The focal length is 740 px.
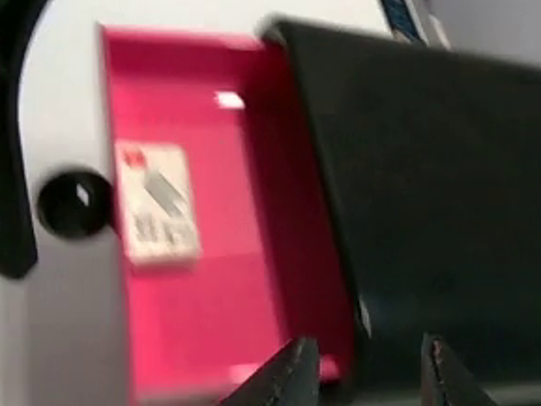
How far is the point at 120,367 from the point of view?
1.384 feet

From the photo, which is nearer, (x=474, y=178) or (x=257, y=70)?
(x=474, y=178)

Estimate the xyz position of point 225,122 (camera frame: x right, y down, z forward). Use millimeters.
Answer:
(-20, -38, 370)

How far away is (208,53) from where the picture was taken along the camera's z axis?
0.368m

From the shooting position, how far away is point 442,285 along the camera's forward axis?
0.935ft

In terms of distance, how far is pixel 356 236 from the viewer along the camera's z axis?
0.285 meters

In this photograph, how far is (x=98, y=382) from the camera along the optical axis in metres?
0.414

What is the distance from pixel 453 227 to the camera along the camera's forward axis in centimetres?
30.6

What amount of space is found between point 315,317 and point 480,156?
0.110 m

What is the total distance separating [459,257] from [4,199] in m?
0.174

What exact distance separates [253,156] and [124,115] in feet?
0.199

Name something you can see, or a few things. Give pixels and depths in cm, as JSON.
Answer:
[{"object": "cabinet", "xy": [472, 210], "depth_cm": 31.6}, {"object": "drawer", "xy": [203, 283], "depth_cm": 31.4}]

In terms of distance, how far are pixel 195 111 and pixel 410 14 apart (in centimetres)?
42.1

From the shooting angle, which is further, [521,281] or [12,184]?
[521,281]

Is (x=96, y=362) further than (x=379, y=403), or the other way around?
(x=96, y=362)

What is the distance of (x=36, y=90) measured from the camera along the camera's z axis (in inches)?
20.46

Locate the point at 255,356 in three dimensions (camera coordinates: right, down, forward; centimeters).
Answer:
(-0.6, 6.3, 30.2)

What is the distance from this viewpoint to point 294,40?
13.56 inches
